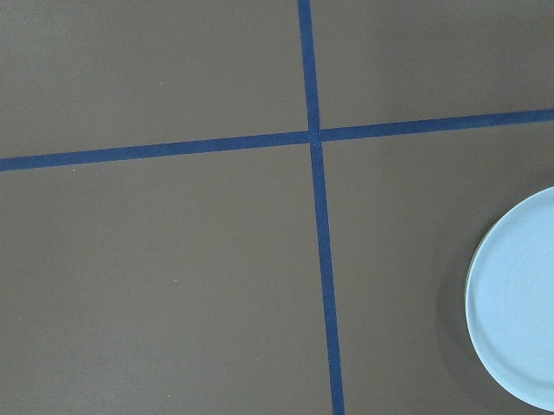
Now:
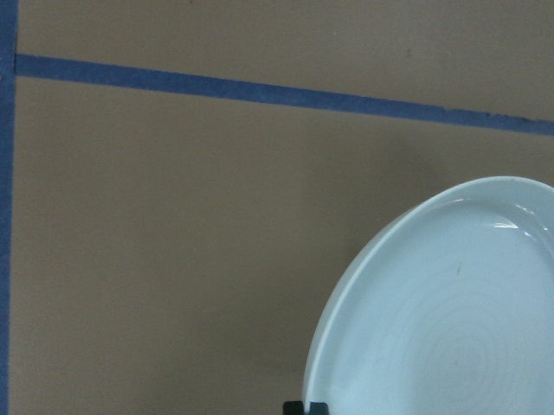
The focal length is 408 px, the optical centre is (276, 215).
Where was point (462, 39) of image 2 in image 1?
out of view
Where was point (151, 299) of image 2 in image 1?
[407, 263]
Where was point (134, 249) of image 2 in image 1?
[395, 233]
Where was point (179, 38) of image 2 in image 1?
[408, 100]
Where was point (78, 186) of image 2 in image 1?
[359, 199]
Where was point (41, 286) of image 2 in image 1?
[345, 260]
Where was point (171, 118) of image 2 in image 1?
[408, 149]
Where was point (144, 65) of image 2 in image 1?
[389, 121]
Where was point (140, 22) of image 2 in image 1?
[384, 96]
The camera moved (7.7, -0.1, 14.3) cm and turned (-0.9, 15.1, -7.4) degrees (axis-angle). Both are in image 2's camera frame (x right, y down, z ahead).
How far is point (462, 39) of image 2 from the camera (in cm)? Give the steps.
Match in image 1: out of view, so can't triangulate
Depth ≈ 24.1 cm
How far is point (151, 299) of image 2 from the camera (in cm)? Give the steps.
Match in image 1: (407, 263)
Lens distortion: small
Without the rotation = (407, 263) rotated by (0.9, -15.1, 7.4) degrees = (289, 263)
Parallax in x = 289 - 151 = 138 px
Pixels from centre = 289 - 276 = 13 px
Depth = (focal length · move right - pixels from centre · move ahead) / parallax = (408 · 7.7 - 13 · 14.3) / 138 = (3141.6 - 185.9) / 138 = 2955.7 / 138 = 21.4 cm
